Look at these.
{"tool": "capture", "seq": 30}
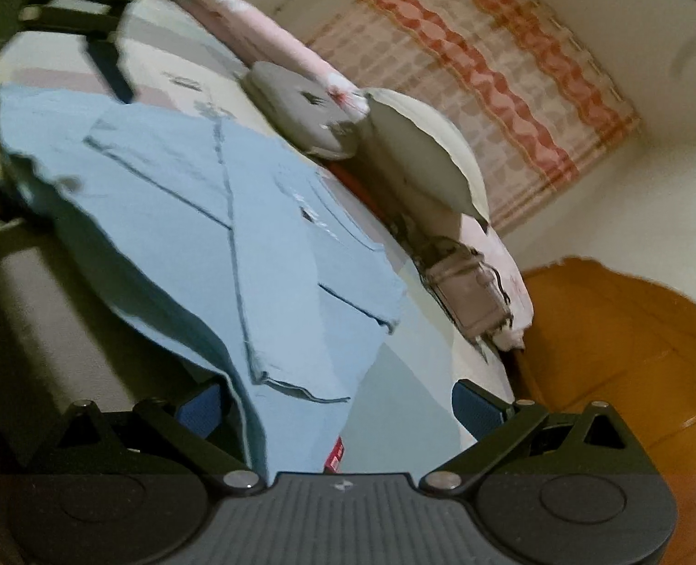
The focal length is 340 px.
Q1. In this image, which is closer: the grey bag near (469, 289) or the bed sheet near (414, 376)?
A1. The bed sheet

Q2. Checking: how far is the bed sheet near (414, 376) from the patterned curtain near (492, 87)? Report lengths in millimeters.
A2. 2559 mm

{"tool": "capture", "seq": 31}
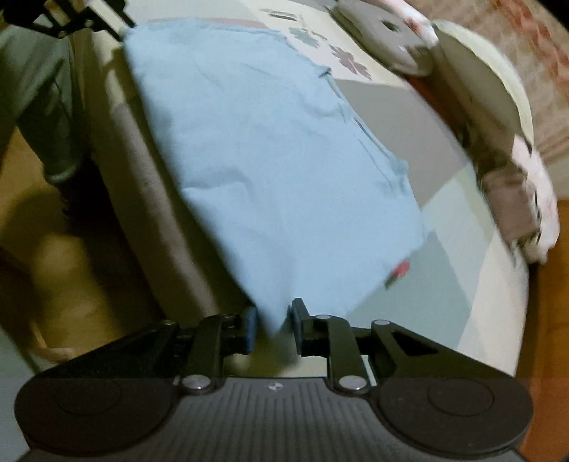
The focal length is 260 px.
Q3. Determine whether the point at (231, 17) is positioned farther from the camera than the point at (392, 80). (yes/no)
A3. No

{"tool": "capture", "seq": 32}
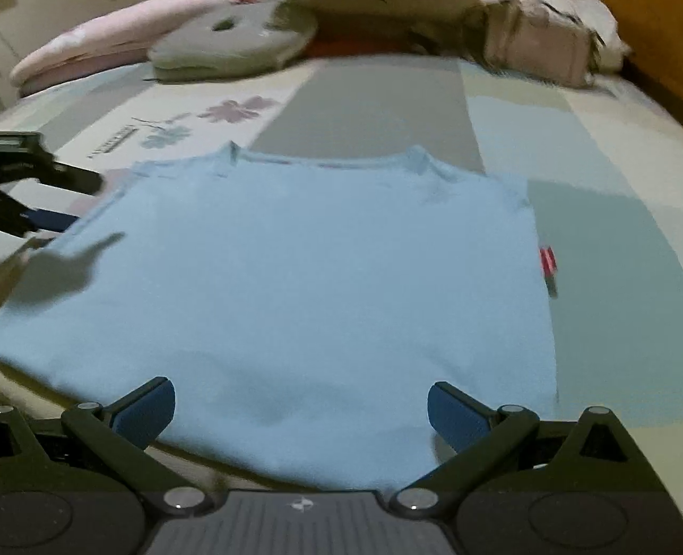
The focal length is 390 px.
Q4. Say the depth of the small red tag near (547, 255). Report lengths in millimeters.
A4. 235 mm

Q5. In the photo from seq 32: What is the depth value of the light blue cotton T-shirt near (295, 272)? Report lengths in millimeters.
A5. 247 mm

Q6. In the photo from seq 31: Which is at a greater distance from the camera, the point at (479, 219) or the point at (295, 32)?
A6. The point at (479, 219)

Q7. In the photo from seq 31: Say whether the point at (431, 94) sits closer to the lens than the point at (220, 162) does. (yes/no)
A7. No

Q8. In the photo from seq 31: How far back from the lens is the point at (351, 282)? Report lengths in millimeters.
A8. 190 mm

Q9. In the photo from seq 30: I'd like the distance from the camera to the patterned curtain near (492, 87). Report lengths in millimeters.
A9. 2122 mm

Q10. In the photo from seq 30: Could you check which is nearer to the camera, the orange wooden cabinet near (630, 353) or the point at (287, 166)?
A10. The point at (287, 166)

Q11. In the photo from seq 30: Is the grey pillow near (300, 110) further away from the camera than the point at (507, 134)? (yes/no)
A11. No

